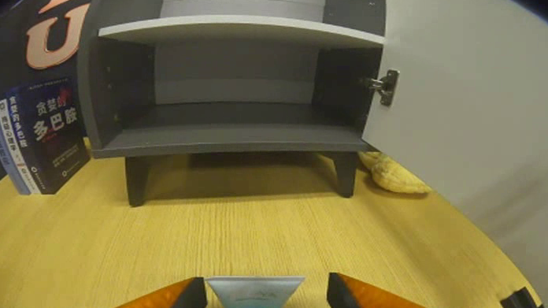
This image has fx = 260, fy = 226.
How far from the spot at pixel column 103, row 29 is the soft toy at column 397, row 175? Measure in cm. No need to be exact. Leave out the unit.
58

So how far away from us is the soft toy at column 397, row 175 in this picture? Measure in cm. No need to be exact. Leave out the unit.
46

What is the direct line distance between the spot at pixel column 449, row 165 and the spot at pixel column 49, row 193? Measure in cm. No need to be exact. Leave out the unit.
66

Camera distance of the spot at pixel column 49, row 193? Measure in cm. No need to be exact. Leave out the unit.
36

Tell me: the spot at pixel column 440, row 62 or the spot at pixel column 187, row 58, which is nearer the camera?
spot at pixel column 440, row 62

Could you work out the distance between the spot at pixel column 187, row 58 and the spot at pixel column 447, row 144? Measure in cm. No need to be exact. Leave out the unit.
59

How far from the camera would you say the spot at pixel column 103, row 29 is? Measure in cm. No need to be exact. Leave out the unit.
27

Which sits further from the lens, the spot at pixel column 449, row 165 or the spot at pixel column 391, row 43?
spot at pixel column 391, row 43

